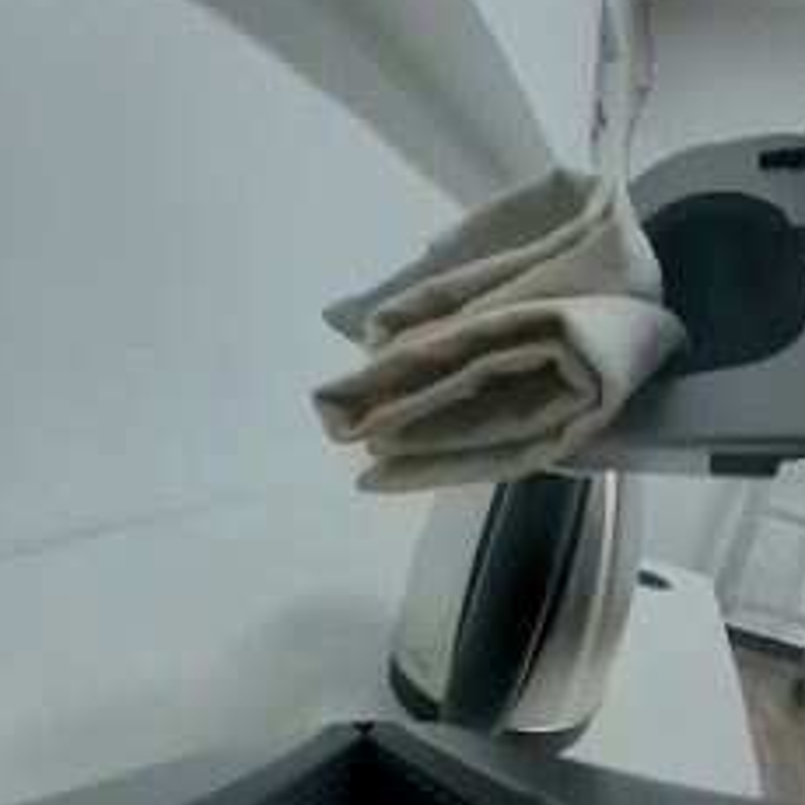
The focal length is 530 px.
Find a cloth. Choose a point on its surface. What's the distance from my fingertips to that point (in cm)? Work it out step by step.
Where the fingertips would meet: at (413, 720), depth ≈ 11.0 cm
Cloth: at (523, 330), depth ≈ 10.4 cm
Ahead = object depth − fingertip depth = 10.4 − 11.0 = -0.6 cm
Right of the fingertips ≈ 2.2 cm
Down from the fingertips ≈ -8.4 cm
Straight-line distance = √(ahead² + right² + down²) = √((-0.6)² + 2.2² + (-8.4)²) = 8.7 cm
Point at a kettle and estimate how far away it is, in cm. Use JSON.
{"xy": [523, 572], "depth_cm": 21.0}
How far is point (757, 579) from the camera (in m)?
1.88
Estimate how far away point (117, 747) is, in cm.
24.8
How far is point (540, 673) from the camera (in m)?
0.28
